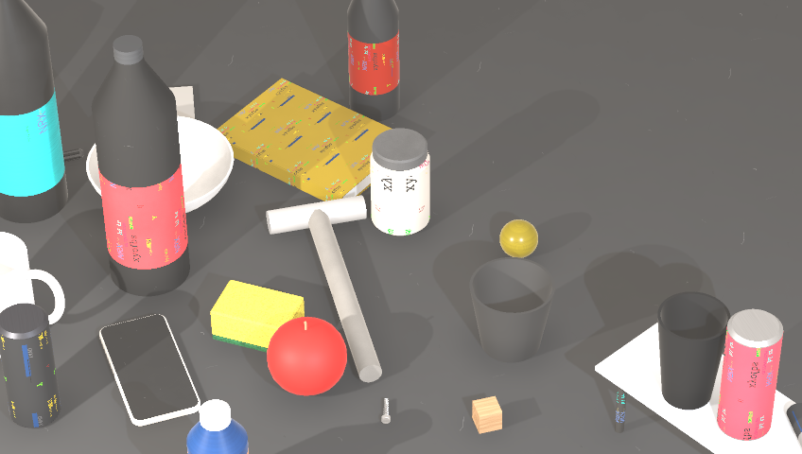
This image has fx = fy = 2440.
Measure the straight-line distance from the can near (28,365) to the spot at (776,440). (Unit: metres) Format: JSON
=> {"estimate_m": 0.75}
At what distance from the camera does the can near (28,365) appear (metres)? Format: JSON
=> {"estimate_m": 2.45}
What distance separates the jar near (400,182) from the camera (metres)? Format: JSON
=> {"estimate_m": 2.68}
